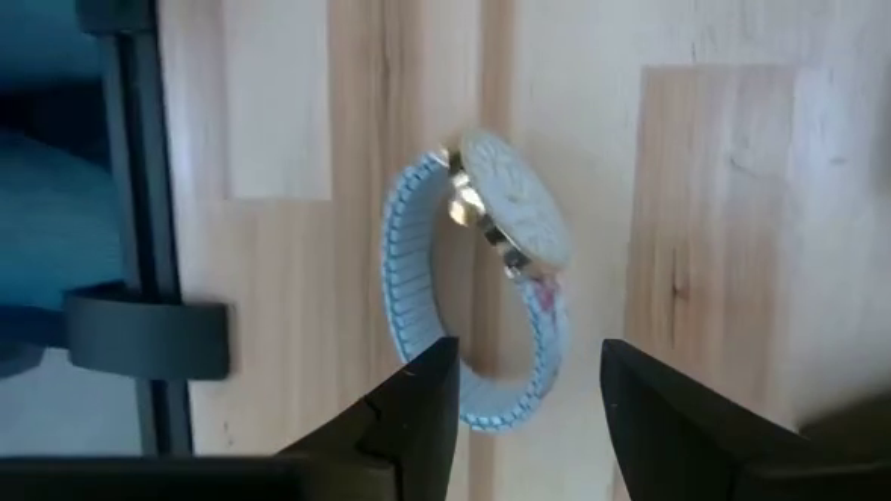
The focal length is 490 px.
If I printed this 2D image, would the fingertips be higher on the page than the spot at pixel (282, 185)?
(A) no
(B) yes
(A) no

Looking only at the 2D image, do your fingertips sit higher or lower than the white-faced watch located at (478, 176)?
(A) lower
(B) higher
(A) lower

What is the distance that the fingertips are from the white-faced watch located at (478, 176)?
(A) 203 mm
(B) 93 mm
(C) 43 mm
(C) 43 mm

